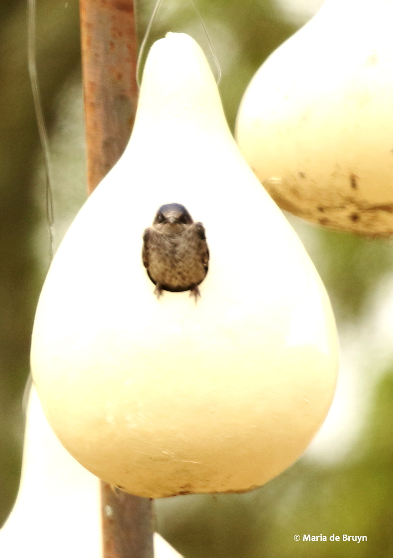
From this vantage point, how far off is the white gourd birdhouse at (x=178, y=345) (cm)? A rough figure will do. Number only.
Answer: 85
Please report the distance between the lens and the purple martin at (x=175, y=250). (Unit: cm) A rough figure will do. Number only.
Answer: 84
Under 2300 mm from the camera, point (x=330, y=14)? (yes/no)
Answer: yes
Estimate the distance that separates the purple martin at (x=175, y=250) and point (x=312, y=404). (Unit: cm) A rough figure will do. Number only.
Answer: 18
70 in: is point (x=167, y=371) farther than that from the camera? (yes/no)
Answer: no
